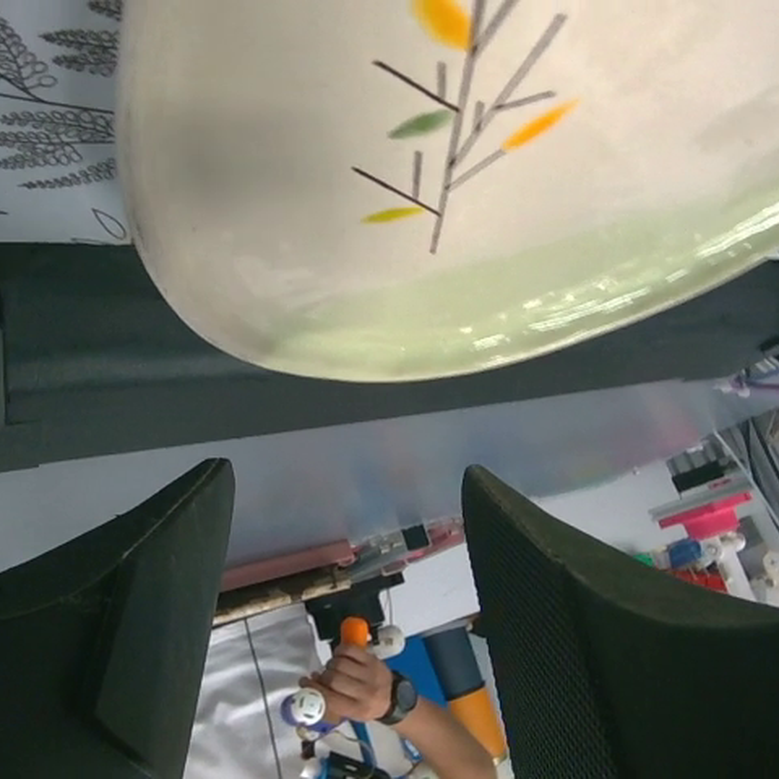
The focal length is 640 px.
How far do I shift left or right to line up with the cream ceramic plate located at [383, 190]?
0.8 cm to the right
Along the gripper's pointing direction, would the cream ceramic plate located at [383, 190] lie beyond a 2 cm advance?
(A) Yes (B) No
A
